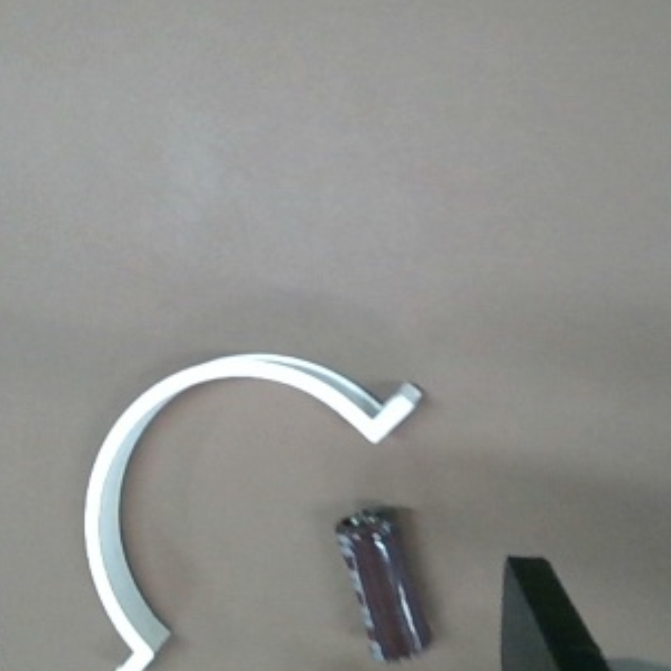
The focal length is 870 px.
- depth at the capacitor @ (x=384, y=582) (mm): 378
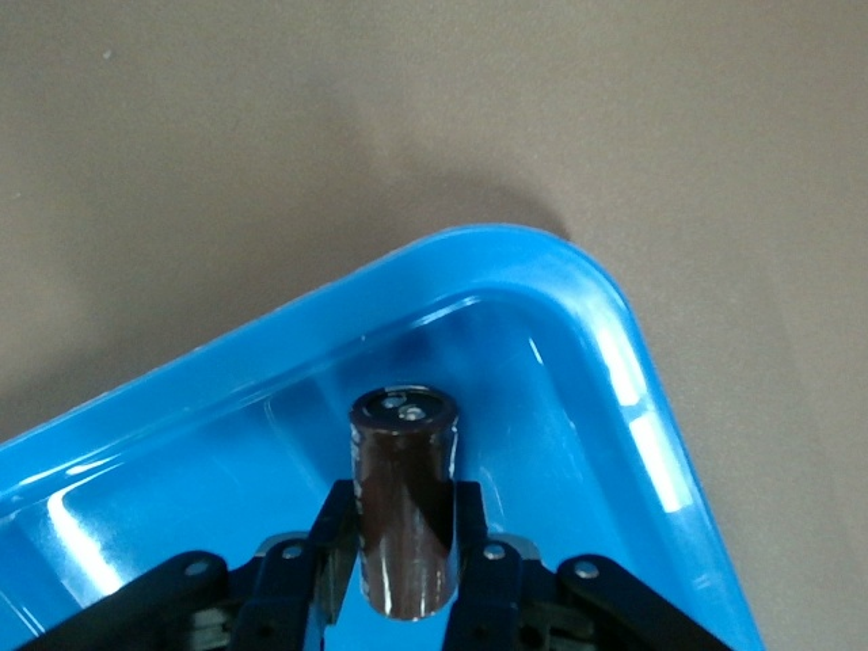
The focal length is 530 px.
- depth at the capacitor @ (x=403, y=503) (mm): 138
